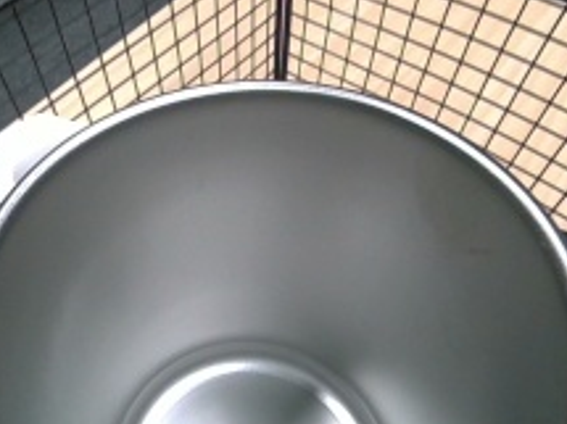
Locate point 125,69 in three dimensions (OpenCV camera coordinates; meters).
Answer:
(-0.112, -0.100, 0.392)

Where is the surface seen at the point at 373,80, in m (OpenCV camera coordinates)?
(0.059, -0.089, 0.399)

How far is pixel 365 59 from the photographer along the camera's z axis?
41.2 centimetres

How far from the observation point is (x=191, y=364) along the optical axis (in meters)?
0.11

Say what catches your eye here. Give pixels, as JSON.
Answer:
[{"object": "steel cup", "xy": [280, 327]}, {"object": "small white block", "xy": [9, 161]}]

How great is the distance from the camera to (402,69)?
0.41 meters

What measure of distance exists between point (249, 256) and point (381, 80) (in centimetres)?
31.2

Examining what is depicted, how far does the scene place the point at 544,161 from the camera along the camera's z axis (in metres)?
0.36

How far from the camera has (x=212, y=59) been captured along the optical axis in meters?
0.40

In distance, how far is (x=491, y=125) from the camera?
1.227ft

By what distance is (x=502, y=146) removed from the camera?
1.204ft

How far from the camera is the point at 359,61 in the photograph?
0.41 m
